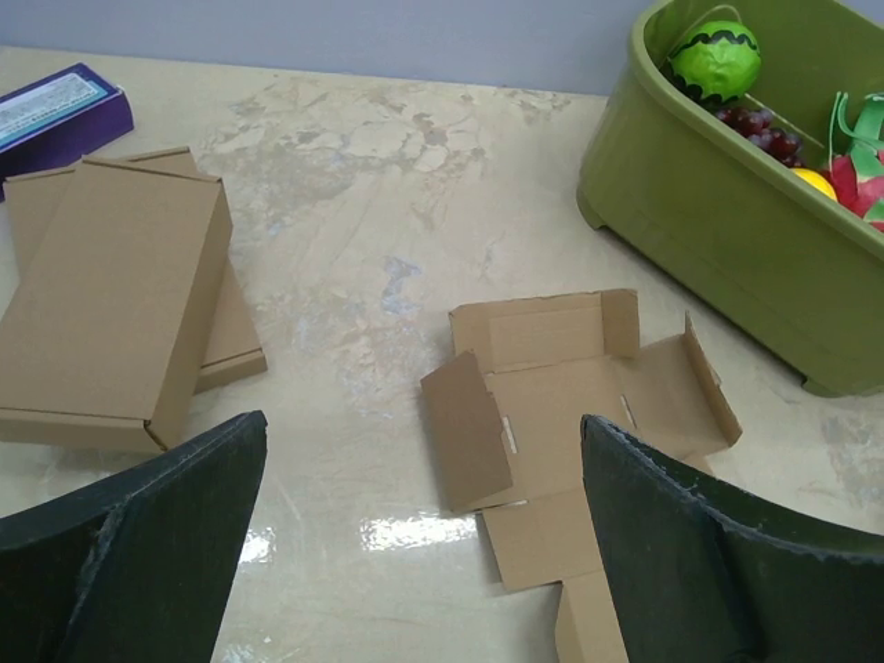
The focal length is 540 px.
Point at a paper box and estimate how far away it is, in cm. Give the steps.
Position in the image: (544, 362)
Edges: (498, 564), (636, 295)
Span in the image = sqrt((636 - 498)^2 + (564 - 295)^2) = 302 px
Actual span: about 22.7 cm
Distance from the camera = focal length * actual span / span in the image = 540 * 22.7 / 302 = 40.6 cm
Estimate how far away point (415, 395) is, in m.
0.412
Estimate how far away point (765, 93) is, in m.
0.563
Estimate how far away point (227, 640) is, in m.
0.317
